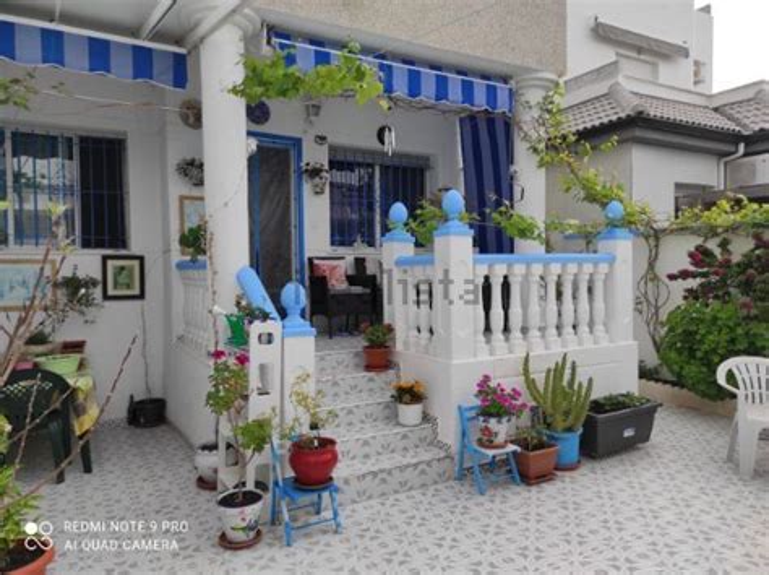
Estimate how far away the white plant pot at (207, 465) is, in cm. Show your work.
Endpoints: (209, 443), (209, 482)
Real size ≈ 31.4 cm
Apparent size = 482 - 443 = 39 px
Focal length ≈ 550 px
Distance = focal length · real size / apparent size = 550 · 31.4 / 39 = 442.8 cm
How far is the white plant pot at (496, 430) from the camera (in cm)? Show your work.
Endpoints: (478, 432), (511, 432)
Real size ≈ 25.8 cm
Apparent size = 511 - 478 = 33 px
Distance = focal length · real size / apparent size = 550 · 25.8 / 33 = 430.0 cm
